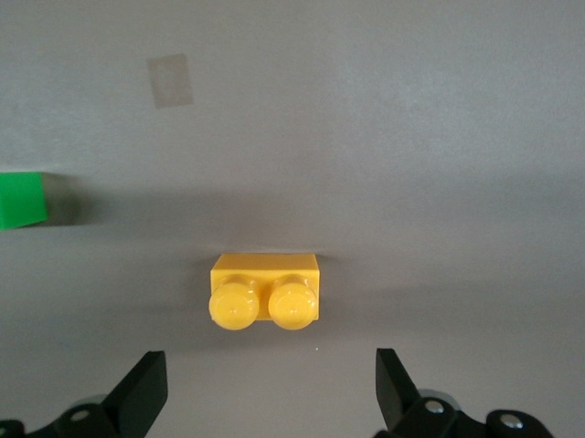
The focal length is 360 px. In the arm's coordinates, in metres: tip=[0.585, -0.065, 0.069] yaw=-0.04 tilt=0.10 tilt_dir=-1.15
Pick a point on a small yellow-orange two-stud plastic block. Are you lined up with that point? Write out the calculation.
Small yellow-orange two-stud plastic block: at (254, 286)
Going straight down, the gripper lands at: (273, 328)
Offset right in the image ≈ -0.011 m
Offset up in the image ≈ 0.022 m
Image right, in the arm's axes = (cos(yaw), sin(yaw)) = (cos(-0.04), sin(-0.04)) = (0.999, -0.040)
Image up, in the arm's axes = (-sin(yaw), cos(yaw)) = (0.040, 0.999)
Move = offset right × image right + offset up × image up = -0.011 × (0.999, -0.040) + 0.022 × (0.040, 0.999) = (-0.010, 0.022) m
Goal = tip + move = (0.585, -0.065) + (-0.010, 0.022) = (0.575, -0.043) m
Distance to move = √((-0.010)² + 0.022²) = 0.024 m
Lined up (within 0.02 m)? 0.024 ≥ 0.02, so no
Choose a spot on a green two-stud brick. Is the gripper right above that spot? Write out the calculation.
Green two-stud brick: at (23, 205)
Going straight down, the gripper lands at: (273, 328)
Offset right in the image ≈ -0.145 m
Offset up in the image ≈ 0.067 m
Image right, in the arm's axes = (cos(yaw), sin(yaw)) = (cos(-0.04), sin(-0.04)) = (0.999, -0.040)
Image up, in the arm's axes = (-sin(yaw), cos(yaw)) = (0.040, 0.999)
Move = offset right × image right + offset up × image up = -0.145 × (0.999, -0.040) + 0.067 × (0.040, 0.999) = (-0.142, 0.073) m
Goal = tip + move = (0.585, -0.065) + (-0.142, 0.073) = (0.443, 0.008) m
Distance to move = √((-0.142)² + 0.073²) = 0.160 m
Lined up (within 0.02 m)? 0.160 ≥ 0.02, so no
